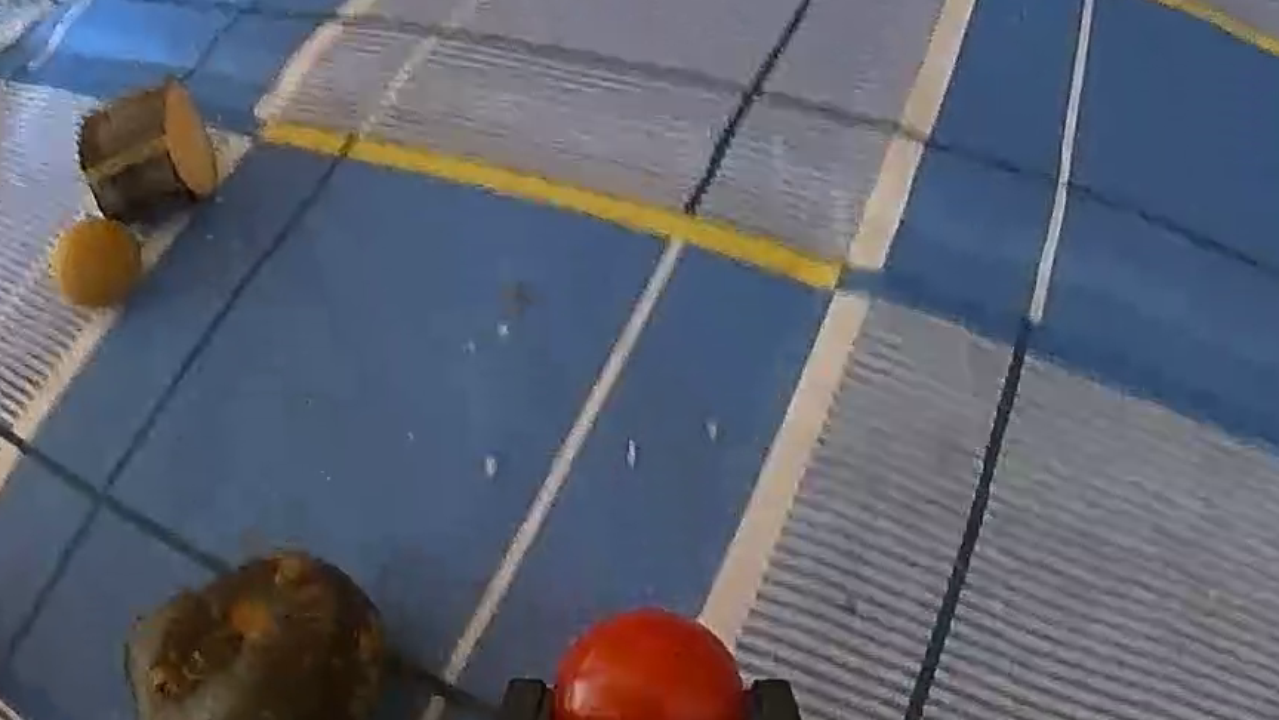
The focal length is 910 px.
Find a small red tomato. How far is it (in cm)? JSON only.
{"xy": [652, 707], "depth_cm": 10.9}
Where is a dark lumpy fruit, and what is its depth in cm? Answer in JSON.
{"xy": [259, 674], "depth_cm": 12.9}
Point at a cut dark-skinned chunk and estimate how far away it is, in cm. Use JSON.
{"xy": [148, 151], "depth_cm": 19.2}
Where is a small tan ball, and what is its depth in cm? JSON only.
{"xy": [96, 262], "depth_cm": 19.4}
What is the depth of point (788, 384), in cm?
17.7
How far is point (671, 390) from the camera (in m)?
0.179
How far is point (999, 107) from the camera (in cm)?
20.7
